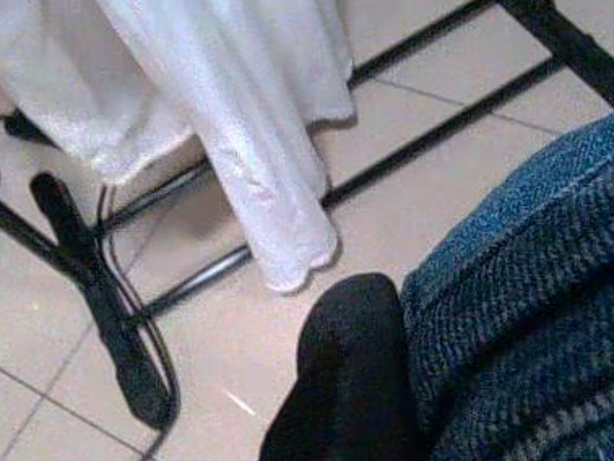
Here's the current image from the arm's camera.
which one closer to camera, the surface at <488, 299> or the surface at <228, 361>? The surface at <488, 299>.
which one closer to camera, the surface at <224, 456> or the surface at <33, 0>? The surface at <33, 0>.
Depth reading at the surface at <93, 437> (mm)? 728 mm.
